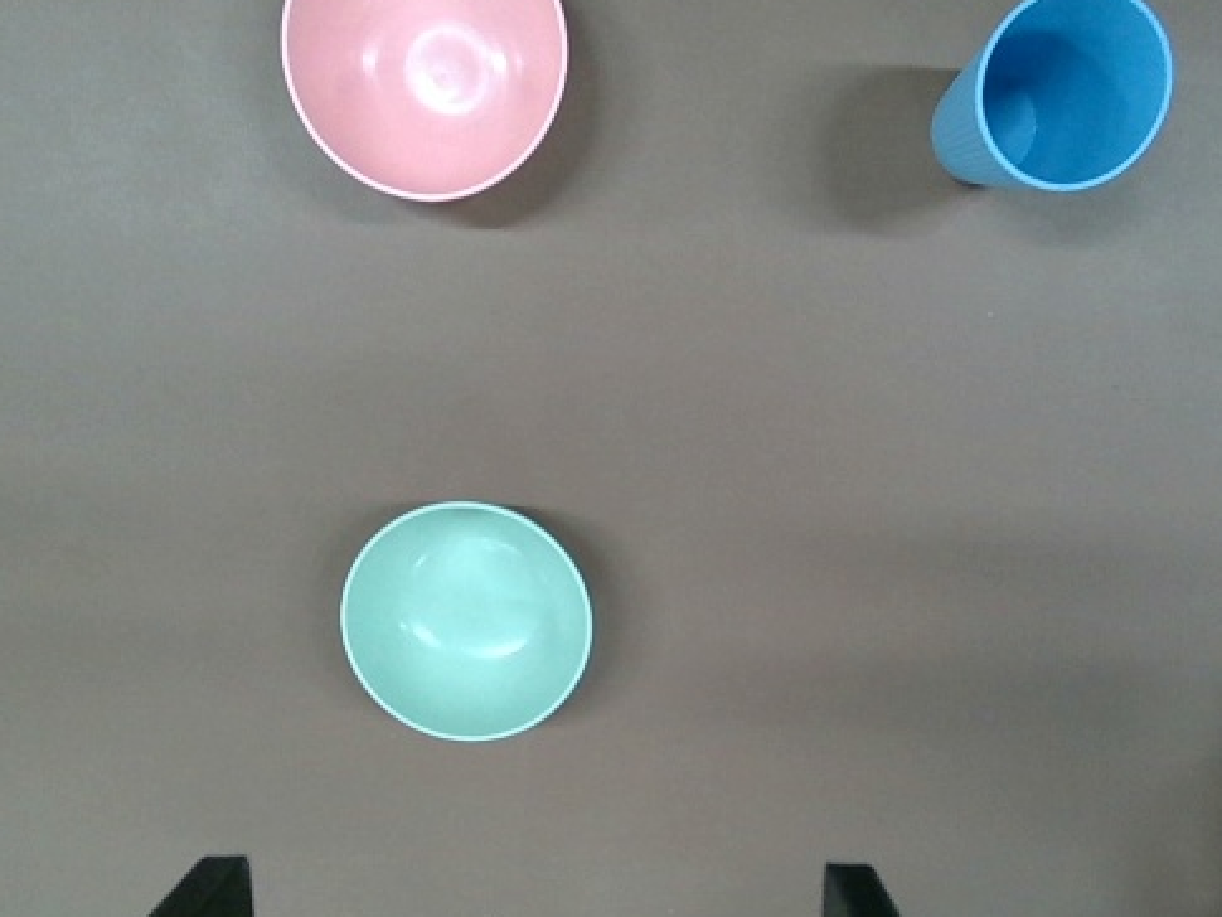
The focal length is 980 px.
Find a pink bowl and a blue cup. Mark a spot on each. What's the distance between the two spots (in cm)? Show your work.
Pink bowl: pixel (422, 28), depth ~ 49.8 cm
Blue cup: pixel (1062, 99), depth ~ 48.3 cm
Gap in the image plane ~ 32.5 cm
Depth gap = 49.8 - 48.3 = 1.5 cm
Total distance = sqrt(gap in the image plane**2 + depth gap**2) = sqrt(32.5**2 + 1.5**2) = 32.5 cm
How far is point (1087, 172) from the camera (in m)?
0.449
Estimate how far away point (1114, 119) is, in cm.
44.6
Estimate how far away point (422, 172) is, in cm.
50.2
